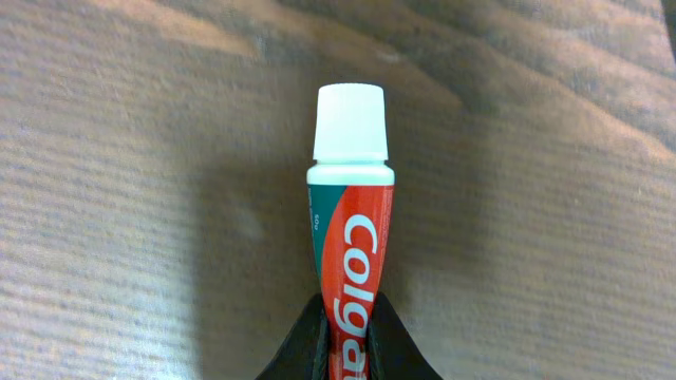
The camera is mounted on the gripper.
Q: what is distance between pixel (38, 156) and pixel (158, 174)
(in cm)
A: about 3 cm
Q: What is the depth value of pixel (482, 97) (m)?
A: about 0.10 m
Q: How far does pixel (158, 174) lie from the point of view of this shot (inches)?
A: about 4 in
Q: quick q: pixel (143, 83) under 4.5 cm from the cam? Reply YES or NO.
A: NO
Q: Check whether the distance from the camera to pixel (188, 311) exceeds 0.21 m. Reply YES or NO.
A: NO
